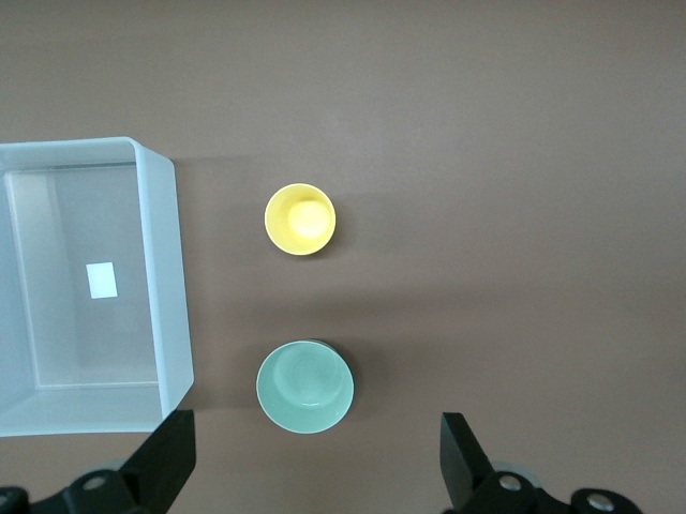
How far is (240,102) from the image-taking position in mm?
511

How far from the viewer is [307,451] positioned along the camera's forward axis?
0.569 meters

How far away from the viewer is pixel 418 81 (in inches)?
19.79

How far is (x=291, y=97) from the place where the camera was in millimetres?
509

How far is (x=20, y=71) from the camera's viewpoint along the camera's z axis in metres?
0.513

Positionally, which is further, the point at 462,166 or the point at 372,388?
the point at 372,388

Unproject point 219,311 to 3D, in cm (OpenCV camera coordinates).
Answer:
(-16.7, 6.5, 54.6)

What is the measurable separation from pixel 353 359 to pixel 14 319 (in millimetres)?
443

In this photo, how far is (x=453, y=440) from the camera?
129mm

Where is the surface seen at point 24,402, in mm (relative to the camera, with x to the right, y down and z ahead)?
(-418, 182, 535)

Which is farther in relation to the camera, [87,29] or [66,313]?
[66,313]

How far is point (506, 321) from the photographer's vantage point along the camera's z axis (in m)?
0.538

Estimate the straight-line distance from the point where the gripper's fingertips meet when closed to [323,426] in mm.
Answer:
391

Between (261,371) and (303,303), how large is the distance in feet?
0.327

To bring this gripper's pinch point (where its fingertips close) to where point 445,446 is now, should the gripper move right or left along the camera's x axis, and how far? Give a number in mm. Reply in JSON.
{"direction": "right", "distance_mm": 44}

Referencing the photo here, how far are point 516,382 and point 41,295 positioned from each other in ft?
2.102

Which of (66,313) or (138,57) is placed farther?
(66,313)

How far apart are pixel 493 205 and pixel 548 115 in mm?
126

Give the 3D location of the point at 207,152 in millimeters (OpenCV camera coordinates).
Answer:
(-174, -137, 520)

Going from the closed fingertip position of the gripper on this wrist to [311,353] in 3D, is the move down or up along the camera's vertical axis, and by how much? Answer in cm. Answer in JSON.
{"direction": "down", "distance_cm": 6.0}

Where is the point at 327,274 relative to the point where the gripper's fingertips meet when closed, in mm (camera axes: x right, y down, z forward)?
(-14, -46, 372)

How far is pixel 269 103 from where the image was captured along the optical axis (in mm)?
511

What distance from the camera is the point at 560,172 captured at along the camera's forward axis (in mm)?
512

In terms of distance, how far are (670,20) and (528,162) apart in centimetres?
22.4

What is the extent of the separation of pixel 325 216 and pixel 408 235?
108 mm
